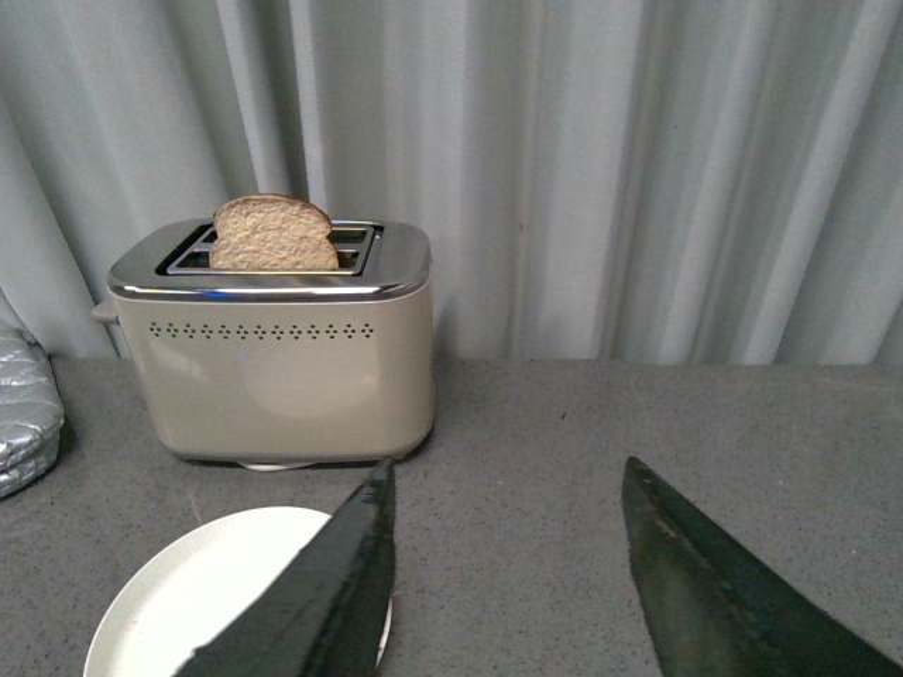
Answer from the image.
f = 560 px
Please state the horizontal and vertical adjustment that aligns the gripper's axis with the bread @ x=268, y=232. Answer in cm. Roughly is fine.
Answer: 16 cm left, 8 cm down
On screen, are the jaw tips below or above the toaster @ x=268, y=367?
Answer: below
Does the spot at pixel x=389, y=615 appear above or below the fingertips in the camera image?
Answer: below
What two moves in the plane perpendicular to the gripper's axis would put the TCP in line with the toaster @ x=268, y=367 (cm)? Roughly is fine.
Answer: 15 cm left, 17 cm down
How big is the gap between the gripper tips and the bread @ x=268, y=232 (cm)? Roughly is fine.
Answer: 40 cm
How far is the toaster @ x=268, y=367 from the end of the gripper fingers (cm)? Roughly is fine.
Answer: 37 cm
